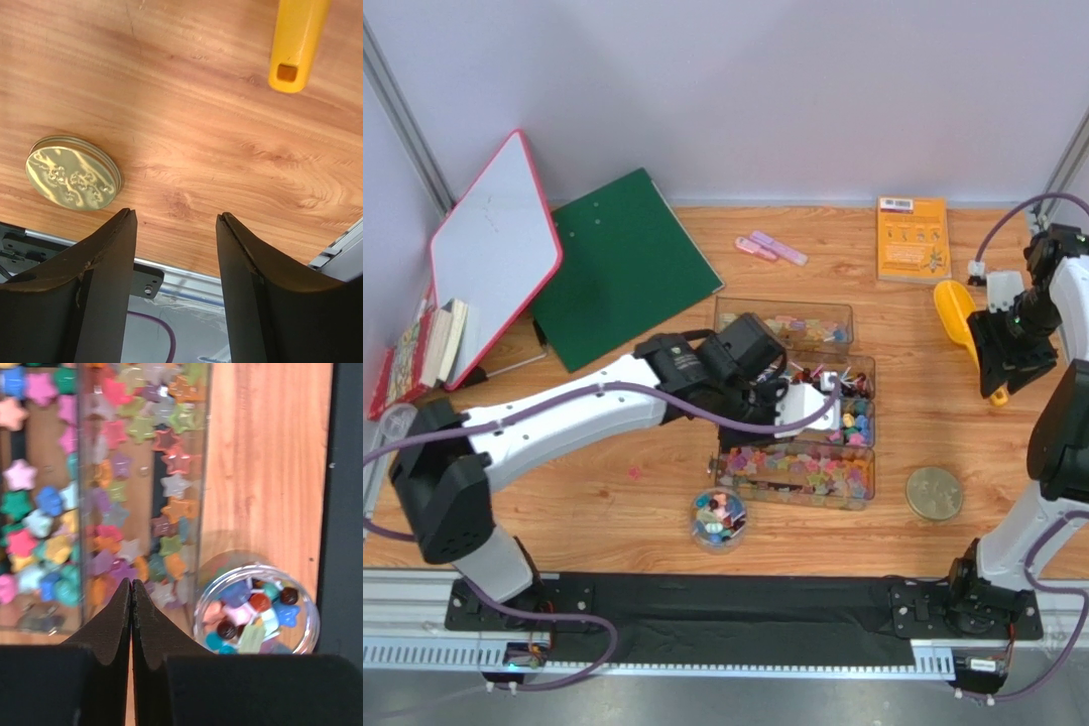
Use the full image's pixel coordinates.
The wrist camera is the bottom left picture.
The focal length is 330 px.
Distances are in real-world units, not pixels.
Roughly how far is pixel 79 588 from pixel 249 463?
16.6 centimetres

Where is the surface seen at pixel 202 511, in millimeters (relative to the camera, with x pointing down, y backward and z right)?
(-27, -275, 16)

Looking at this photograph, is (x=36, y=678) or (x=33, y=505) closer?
(x=36, y=678)

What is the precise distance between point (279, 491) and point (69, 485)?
6.63 inches

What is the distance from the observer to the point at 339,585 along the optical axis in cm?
29.6

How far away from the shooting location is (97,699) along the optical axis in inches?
1.62

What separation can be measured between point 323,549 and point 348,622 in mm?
71

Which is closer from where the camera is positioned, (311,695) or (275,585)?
(311,695)

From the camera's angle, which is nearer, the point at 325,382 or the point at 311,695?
the point at 311,695

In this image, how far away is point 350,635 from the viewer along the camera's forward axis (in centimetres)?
30.8

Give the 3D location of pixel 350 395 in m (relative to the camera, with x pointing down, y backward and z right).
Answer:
(-0.110, -0.260, 0.122)

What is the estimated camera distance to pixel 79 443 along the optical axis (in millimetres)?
238

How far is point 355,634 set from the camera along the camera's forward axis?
308 mm

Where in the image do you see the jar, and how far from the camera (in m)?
(255,609), 0.243 m

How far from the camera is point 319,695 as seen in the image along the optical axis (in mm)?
33

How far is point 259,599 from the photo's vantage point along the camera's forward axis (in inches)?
9.59

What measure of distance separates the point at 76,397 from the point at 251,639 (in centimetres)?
21.8

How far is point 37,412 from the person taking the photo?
0.782 feet
